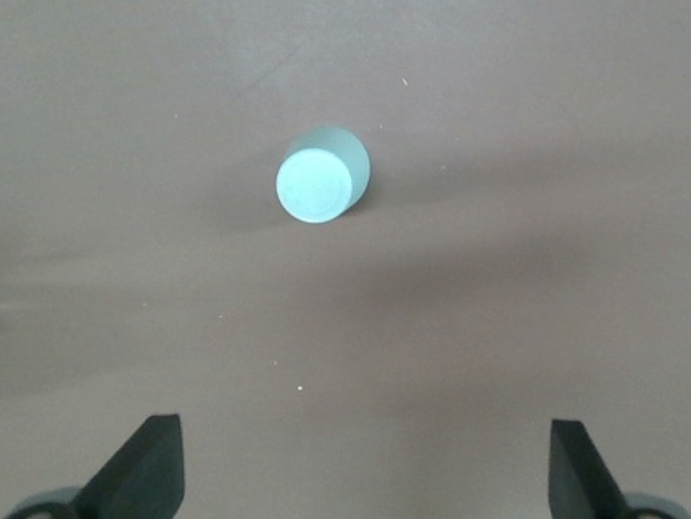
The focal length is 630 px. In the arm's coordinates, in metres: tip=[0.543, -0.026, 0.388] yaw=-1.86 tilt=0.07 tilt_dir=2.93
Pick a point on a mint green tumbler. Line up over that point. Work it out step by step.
Mint green tumbler: at (324, 171)
Going straight down, the gripper lands at: (394, 194)
Gap right in the image ≈ -0.049 m
Gap up in the image ≈ 0.031 m
Image right, in the arm's axes = (cos(yaw), sin(yaw)) = (cos(-1.86), sin(-1.86)) = (-0.285, -0.958)
Image up, in the arm's axes = (-sin(yaw), cos(yaw)) = (0.958, -0.285)
Move = gap right · image right + gap up · image up = -0.049 · (-0.285, -0.958) + 0.031 · (0.958, -0.285) = (0.044, 0.038) m
New position = tip + move = (0.543, -0.026) + (0.044, 0.038) = (0.587, 0.012) m
Length of the move = √(0.044² + 0.038²) = 0.058 m
Lined up to begin with (within 0.02 m)? 0.058 ≥ 0.02, so no
